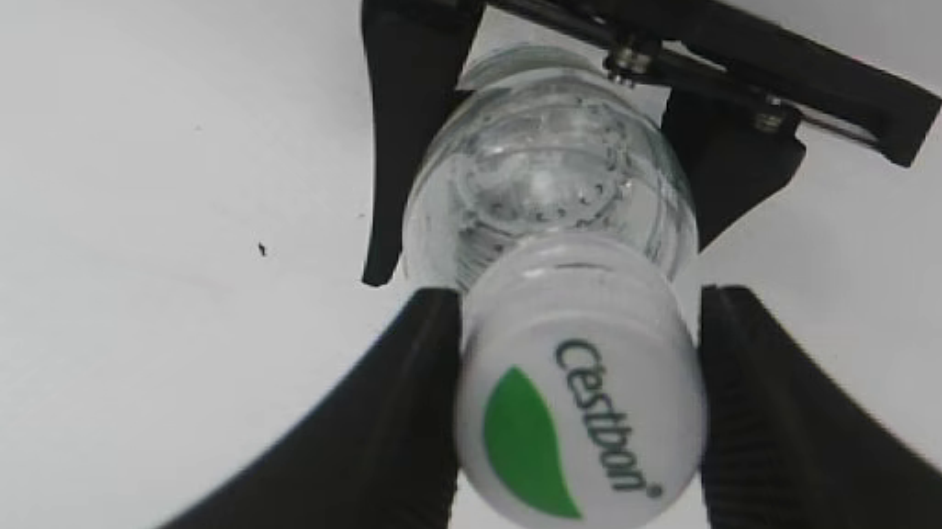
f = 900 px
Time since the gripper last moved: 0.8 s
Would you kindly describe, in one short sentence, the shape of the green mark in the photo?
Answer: The green mark is shaped like a leaf with a pointed tip.
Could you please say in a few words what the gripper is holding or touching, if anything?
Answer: A clear bottle with a white cap
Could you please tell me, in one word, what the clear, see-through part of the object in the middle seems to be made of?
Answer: Plastic
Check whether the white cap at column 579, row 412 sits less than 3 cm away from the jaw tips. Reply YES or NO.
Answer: YES.
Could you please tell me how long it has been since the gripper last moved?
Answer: 0.8 seconds
